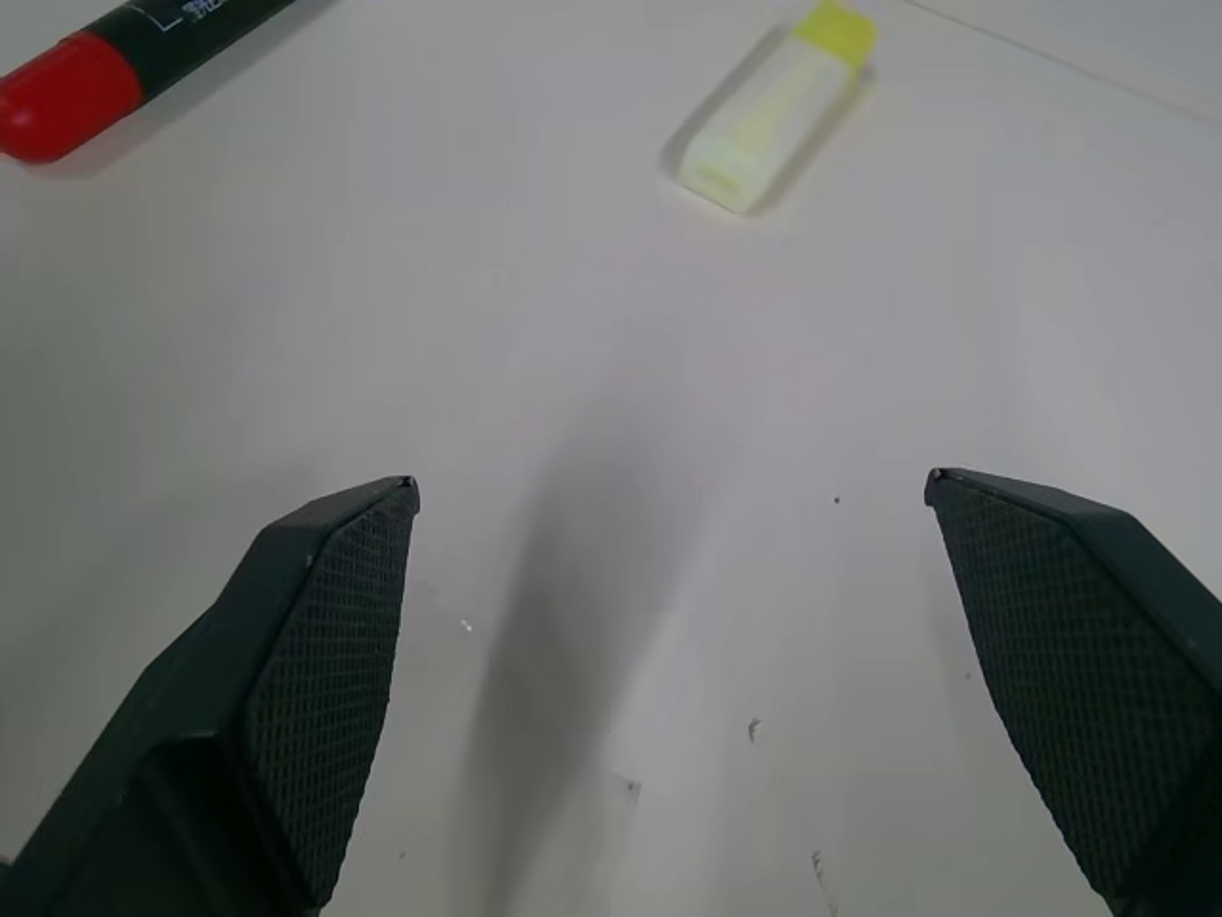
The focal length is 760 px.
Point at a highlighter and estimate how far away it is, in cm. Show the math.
Position in the image: (774, 119)
Edge pixels: (745, 77), (812, 133)
Size in pixels = sqrt((812 - 745)^2 + (133 - 77)^2) = 87 px
Actual size ≈ 2.6 cm
Depth = focal length * actual size / size in pixels = 760 * 2.6 / 87 = 22.7 cm
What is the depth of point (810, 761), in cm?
12.9
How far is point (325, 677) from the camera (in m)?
0.069
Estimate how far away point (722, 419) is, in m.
0.167
